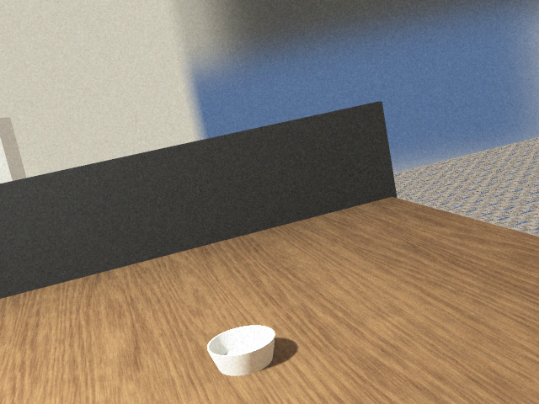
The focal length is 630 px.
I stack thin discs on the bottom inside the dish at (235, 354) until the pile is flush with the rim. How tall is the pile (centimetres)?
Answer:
2.3
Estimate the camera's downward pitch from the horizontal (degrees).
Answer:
11
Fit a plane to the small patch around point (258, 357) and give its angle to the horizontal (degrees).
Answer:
74
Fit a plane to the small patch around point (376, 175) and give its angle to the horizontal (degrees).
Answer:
90
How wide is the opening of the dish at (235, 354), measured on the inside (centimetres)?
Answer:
7.8
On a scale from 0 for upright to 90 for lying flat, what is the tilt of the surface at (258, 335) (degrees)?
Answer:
16
